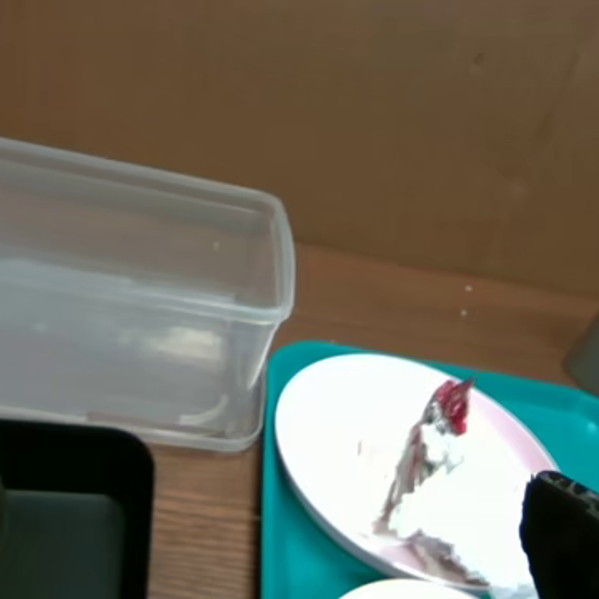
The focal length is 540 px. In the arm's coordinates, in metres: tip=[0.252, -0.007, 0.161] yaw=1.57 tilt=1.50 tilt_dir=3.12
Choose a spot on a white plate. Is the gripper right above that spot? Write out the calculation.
White plate: at (355, 398)
Where the gripper would land: below the image
Gap right in the image ≈ 0.103 m
Gap up in the image ≈ 0.232 m
Image right, in the arm's axes = (cos(yaw), sin(yaw)) = (cos(1.57), sin(1.57)) = (0.001, 1.000)
Image up, in the arm's axes = (-sin(yaw), cos(yaw)) = (-1.000, 0.001)
Move = gap right × image right + gap up × image up = 0.103 × (0.001, 1.000) + 0.232 × (-1.000, 0.001) = (-0.232, 0.103) m
Goal = tip + move = (0.252, -0.007) + (-0.232, 0.103) = (0.020, 0.096) m
Length of the move = √((-0.232)² + 0.103²) = 0.254 m
Lined up (within 0.02 m)? 0.254 ≥ 0.02, so no
